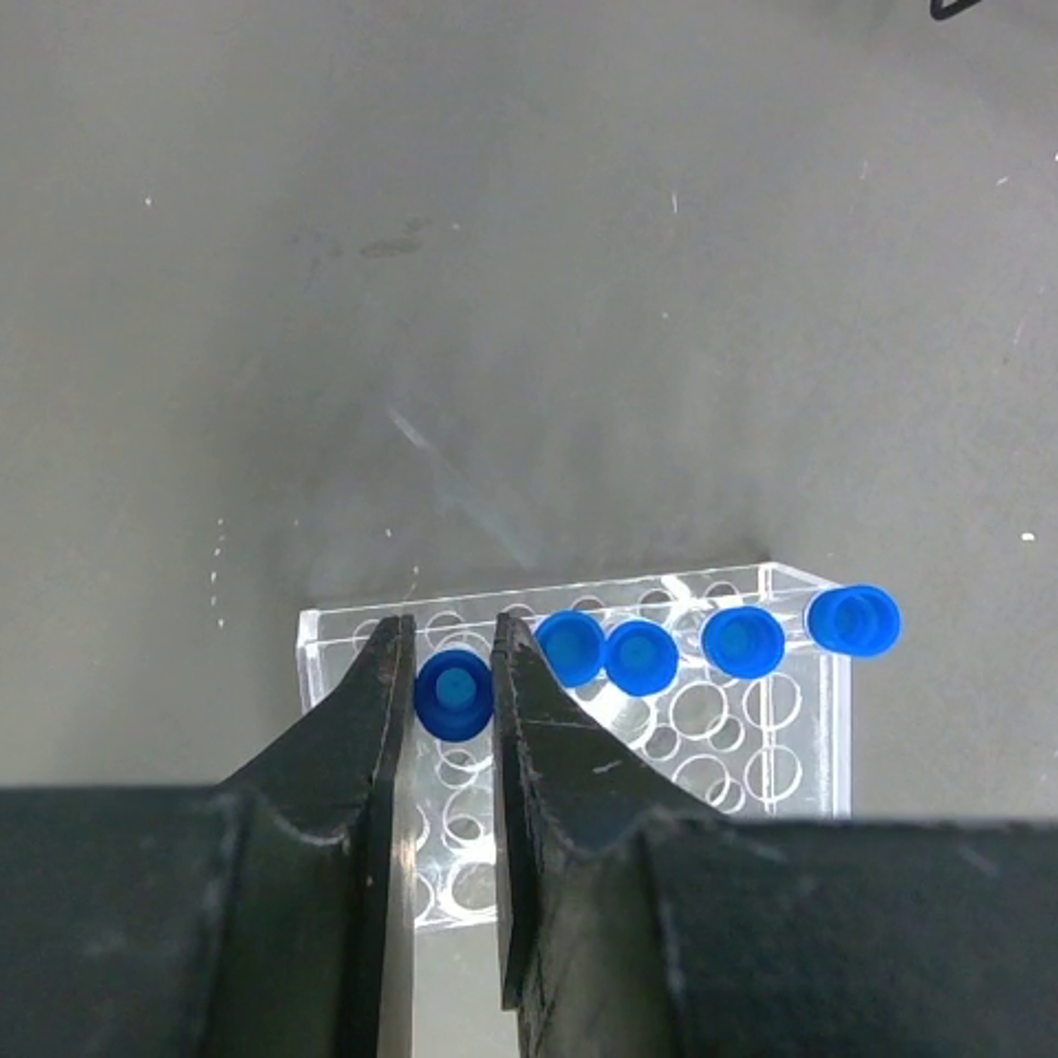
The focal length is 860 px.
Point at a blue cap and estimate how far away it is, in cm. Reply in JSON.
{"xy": [854, 618], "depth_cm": 15.2}
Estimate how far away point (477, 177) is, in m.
0.215
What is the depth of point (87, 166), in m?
0.202
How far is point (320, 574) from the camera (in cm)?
22.4
